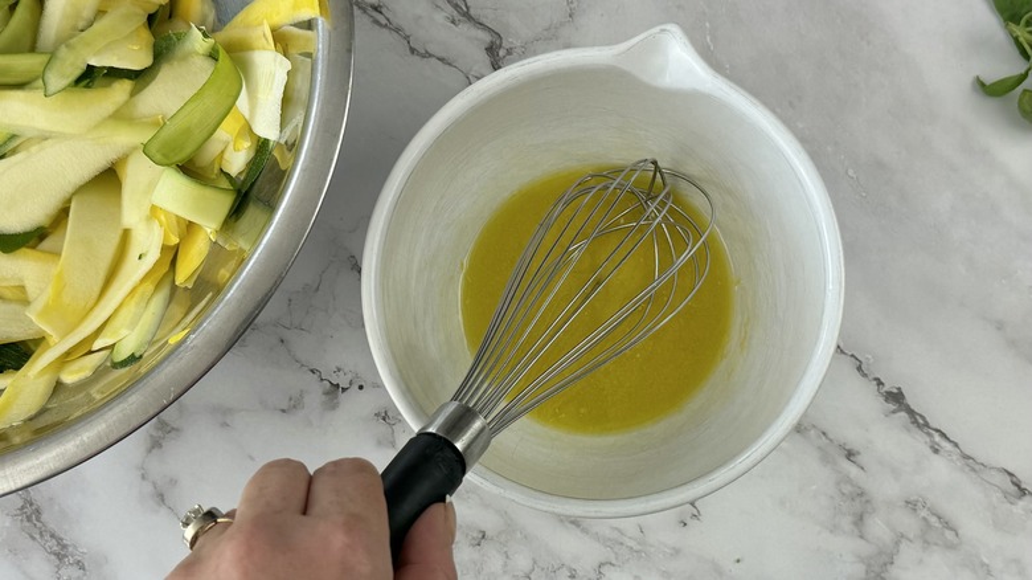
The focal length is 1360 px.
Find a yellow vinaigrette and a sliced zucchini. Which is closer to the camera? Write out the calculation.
Yellow vinaigrette: at (630, 371), depth ≈ 52.3 cm
Sliced zucchini: at (197, 115), depth ≈ 44.0 cm
Comparison: 44.0 < 52.3
Answer: sliced zucchini
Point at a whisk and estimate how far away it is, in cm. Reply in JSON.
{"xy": [551, 318], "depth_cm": 52.4}
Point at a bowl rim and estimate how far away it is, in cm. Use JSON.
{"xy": [731, 99], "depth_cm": 46.4}
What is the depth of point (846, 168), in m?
0.523
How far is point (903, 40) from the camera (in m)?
0.522
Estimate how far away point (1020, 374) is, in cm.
52.4
